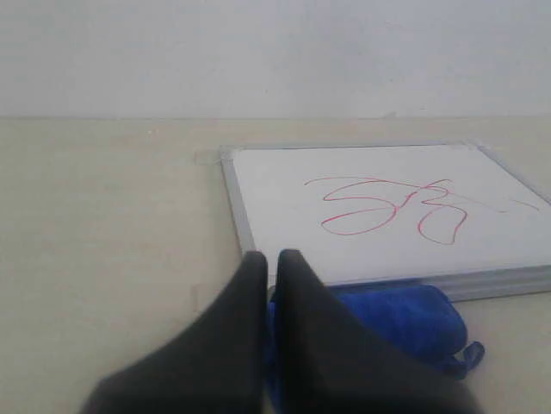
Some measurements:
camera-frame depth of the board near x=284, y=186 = 0.504 m.
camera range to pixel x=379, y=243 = 0.425 m.
